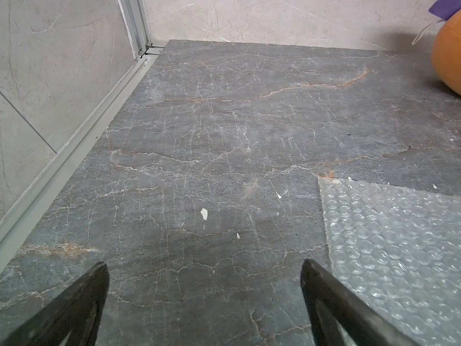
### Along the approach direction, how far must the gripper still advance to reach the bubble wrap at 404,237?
Approx. 2.0 in.

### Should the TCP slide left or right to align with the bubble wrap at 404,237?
Right.

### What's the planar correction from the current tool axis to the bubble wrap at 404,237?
Right by 6.3 in and down by 1.1 in.

